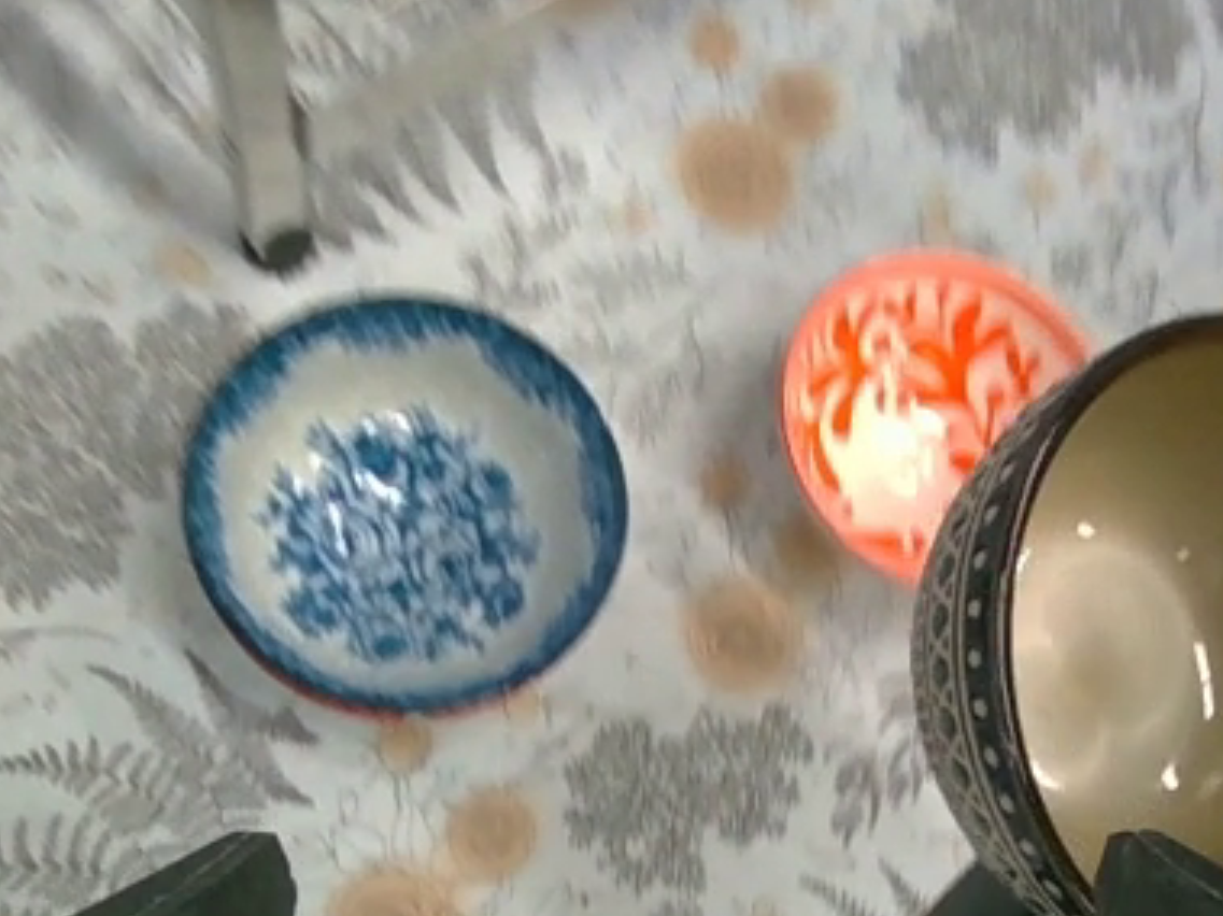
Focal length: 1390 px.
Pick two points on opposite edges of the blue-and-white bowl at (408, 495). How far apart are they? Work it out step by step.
Physical span ≈ 11.8 cm
Opposite edges: (185, 504), (627, 504)
Apparent span = 627 - 185 = 442 px
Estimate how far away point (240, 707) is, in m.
0.425
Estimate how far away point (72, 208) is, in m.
0.446
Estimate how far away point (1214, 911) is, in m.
0.118
